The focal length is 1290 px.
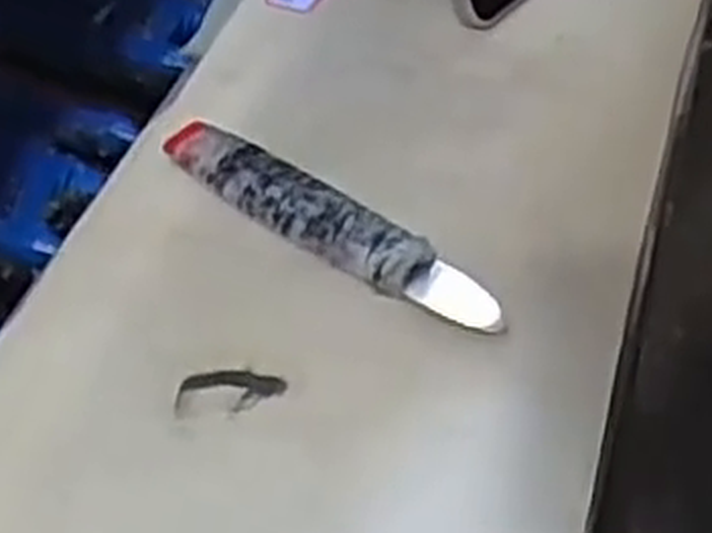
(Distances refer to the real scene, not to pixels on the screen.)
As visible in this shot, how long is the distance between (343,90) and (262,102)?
38 millimetres

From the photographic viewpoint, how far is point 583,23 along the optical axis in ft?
2.050

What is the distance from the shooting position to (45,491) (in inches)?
17.53

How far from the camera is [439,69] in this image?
1.967ft

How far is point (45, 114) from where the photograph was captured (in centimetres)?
67.7

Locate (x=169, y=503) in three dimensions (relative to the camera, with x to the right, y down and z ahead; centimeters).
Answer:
(-6.1, 7.7, 44.5)

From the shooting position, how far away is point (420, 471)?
1.468 feet

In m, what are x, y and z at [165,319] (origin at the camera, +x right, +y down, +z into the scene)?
(-0.071, 0.019, 0.498)

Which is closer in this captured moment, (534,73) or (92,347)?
(92,347)

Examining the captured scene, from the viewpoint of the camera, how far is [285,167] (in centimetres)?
53.6

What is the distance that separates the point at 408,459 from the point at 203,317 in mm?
100

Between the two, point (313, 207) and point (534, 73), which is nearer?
point (313, 207)

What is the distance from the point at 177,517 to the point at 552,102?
26.0 cm

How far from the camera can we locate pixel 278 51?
591 mm

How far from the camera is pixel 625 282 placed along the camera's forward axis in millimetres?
515

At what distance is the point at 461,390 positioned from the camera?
47.0 centimetres

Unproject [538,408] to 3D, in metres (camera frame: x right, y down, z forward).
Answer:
(0.066, 0.051, 0.469)

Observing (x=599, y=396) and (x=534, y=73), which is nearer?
(x=599, y=396)

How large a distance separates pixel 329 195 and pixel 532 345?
102 mm

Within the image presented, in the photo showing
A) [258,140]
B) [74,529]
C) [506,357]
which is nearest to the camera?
[74,529]

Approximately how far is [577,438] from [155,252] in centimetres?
18.3

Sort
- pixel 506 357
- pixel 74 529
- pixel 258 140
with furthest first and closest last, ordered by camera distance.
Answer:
pixel 258 140 → pixel 506 357 → pixel 74 529

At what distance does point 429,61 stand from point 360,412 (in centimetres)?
20.2
